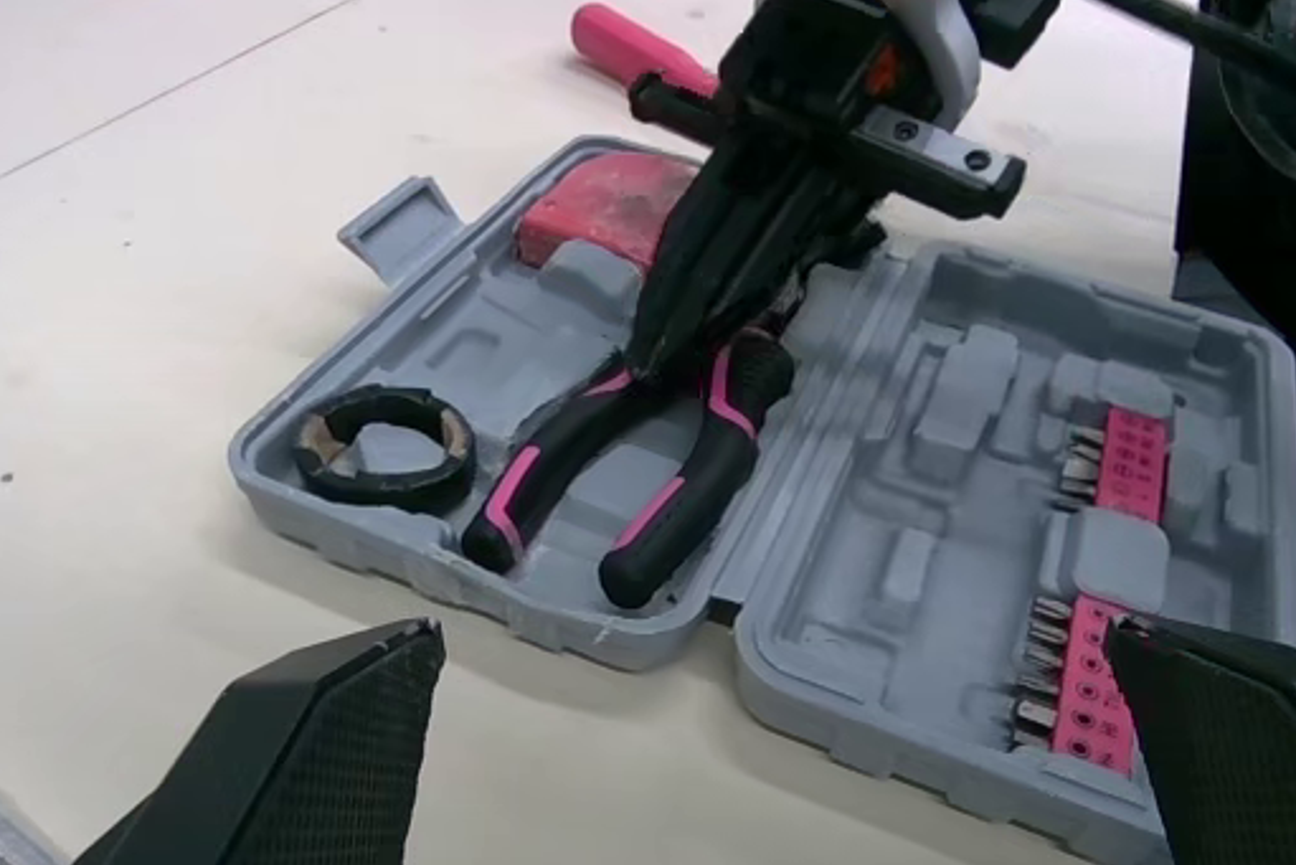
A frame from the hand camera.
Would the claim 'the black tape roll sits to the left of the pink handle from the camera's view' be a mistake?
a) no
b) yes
a)
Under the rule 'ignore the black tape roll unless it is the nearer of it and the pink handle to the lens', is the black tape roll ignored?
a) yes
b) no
b)
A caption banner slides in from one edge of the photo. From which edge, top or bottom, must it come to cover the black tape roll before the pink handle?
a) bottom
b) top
a)
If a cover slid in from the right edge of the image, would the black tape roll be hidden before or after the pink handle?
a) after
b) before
a)
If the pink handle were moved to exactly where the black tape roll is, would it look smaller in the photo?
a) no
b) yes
a)
